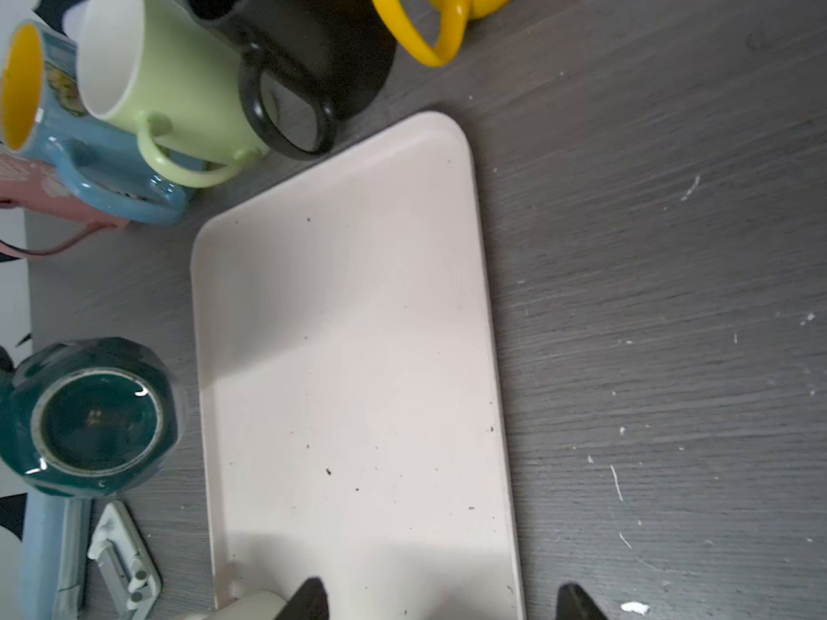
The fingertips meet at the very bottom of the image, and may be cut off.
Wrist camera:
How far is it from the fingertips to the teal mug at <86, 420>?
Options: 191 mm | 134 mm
191 mm
